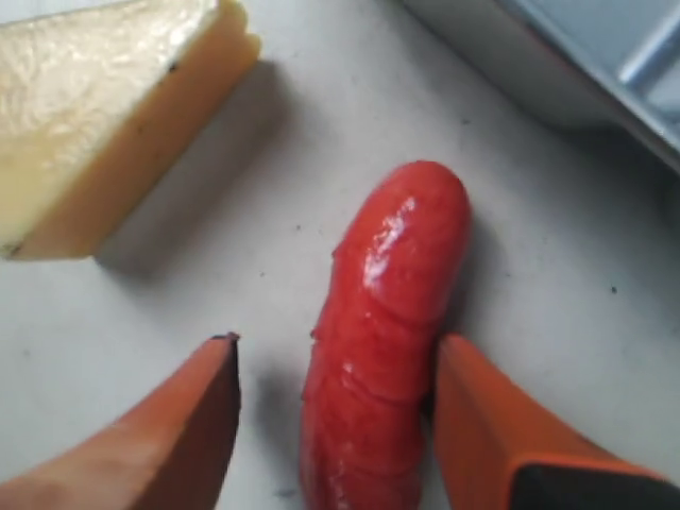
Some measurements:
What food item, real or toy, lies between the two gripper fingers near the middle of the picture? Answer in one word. Sausage
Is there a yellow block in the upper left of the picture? Yes, a yellow block is in the upper left.
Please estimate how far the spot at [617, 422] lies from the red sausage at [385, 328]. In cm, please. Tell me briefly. roughly 7.1 cm
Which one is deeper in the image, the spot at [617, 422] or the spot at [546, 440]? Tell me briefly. The spot at [617, 422] is the more distant one.
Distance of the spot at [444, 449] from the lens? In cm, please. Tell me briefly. The spot at [444, 449] sits about 10.8 cm away.
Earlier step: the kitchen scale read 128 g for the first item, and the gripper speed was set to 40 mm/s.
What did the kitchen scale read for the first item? 128 g
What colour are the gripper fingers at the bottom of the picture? Orange, with some black
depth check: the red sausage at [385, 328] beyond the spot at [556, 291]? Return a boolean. False
